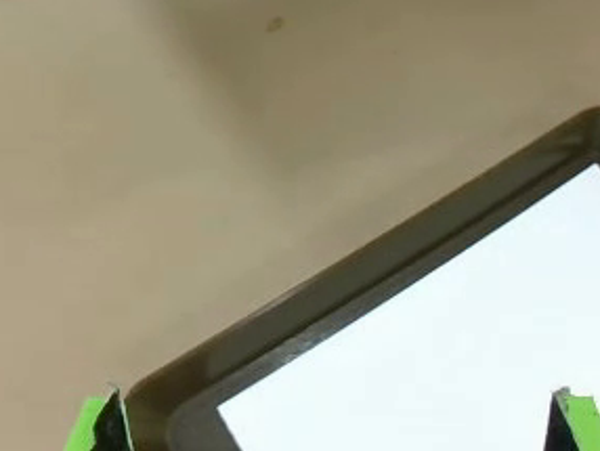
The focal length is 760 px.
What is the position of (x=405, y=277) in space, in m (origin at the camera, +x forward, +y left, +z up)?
(0.479, -0.067, -0.034)

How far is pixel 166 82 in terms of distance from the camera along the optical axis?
0.571 meters

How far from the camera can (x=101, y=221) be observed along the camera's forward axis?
0.534m

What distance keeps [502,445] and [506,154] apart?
0.198 m

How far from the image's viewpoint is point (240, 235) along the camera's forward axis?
0.514 meters

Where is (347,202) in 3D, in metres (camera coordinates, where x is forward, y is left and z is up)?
(0.512, -0.032, 0.016)

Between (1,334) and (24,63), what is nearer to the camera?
(1,334)

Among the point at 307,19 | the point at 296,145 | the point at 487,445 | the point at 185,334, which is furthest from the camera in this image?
the point at 307,19

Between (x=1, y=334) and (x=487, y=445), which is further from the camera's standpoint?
(x=1, y=334)

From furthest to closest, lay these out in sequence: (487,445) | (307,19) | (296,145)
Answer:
1. (307,19)
2. (296,145)
3. (487,445)

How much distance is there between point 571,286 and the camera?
0.460 m

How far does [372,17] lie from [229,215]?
18.9 cm

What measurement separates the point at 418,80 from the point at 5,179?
1.069 feet

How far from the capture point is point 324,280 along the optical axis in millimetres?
489

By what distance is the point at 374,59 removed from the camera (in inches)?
21.62

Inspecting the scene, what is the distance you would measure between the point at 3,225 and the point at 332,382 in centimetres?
27.7

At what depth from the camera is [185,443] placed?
460 mm

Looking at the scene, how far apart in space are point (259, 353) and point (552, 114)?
0.263 meters

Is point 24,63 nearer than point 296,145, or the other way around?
point 296,145

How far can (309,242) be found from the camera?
505mm

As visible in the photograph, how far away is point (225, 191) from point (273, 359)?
0.126 m

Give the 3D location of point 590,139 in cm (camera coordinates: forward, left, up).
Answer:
(48.1, -19.5, 5.7)

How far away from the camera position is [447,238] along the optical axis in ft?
1.594
